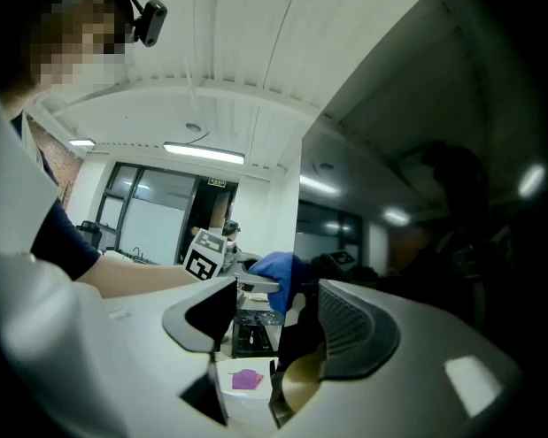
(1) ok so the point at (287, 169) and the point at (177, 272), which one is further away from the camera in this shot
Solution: point at (287, 169)
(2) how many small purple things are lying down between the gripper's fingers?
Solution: just one
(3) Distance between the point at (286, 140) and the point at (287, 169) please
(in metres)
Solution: 0.71
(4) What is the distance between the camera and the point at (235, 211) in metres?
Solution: 2.49
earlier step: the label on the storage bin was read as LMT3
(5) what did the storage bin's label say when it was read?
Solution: the bin's label said LMT3.
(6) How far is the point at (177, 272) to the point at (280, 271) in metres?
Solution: 0.20
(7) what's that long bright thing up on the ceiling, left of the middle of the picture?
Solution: a ceiling light
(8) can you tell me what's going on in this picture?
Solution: it's a wide view past two dark gripper fingers into a white room, with a person close by on the left, someone else in the back near a dark-framed glass partition, a small purple item down below and a big dark glossy surface on the right.
